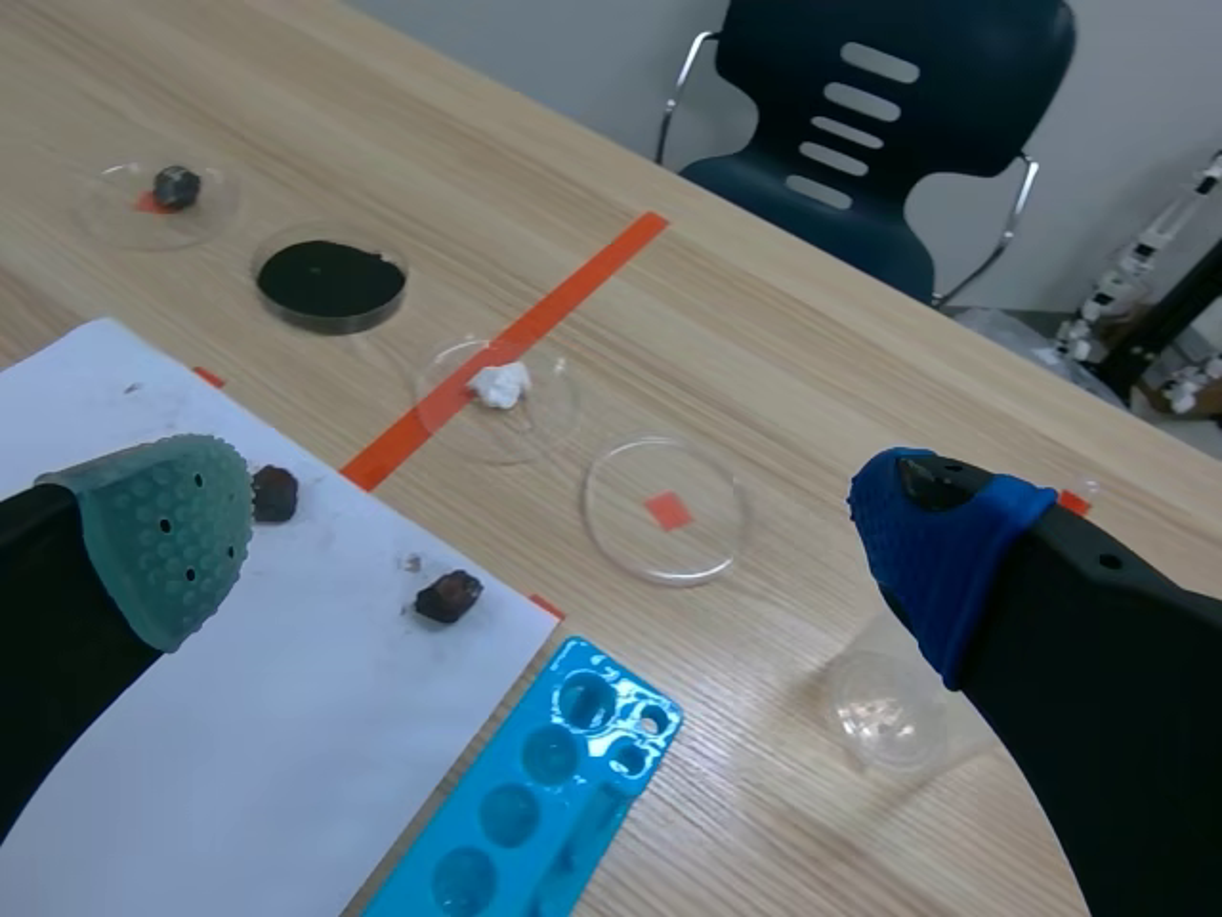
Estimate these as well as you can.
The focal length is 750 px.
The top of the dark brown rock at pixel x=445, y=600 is 2.1 centimeters above the table.
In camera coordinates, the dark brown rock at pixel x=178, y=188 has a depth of 45.1 centimeters.
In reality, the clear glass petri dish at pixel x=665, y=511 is 9.3 centimeters wide.
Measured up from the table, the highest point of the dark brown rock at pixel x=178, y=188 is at 2.3 centimeters.
